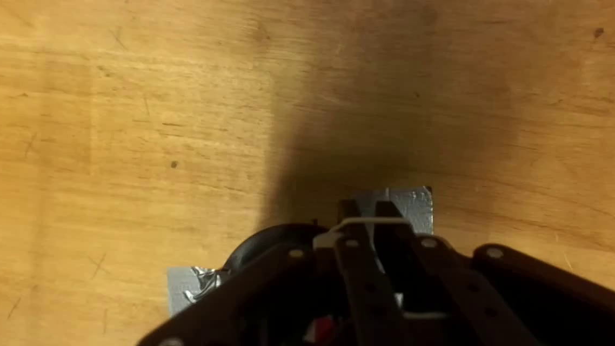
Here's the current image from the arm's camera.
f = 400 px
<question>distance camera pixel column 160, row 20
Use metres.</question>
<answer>Approx. 0.226m</answer>
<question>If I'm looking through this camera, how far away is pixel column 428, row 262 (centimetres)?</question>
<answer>Approx. 11.8cm</answer>
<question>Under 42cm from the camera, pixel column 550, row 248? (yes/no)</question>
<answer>Yes</answer>
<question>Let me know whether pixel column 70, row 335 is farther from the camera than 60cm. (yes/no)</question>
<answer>No</answer>
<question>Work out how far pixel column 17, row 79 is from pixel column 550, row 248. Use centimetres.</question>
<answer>Approx. 33.4cm</answer>
